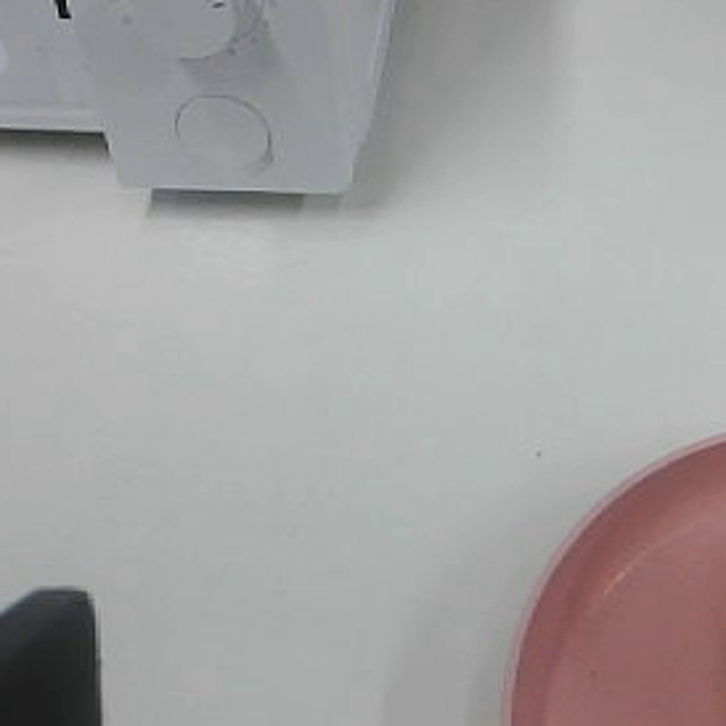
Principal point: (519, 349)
Operator: Express the location of the round button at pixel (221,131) relative to the camera as a 3D vector in centimetres, with the axes being x right, y down, z forward.
Robot: (-11.3, -8.1, 49.9)
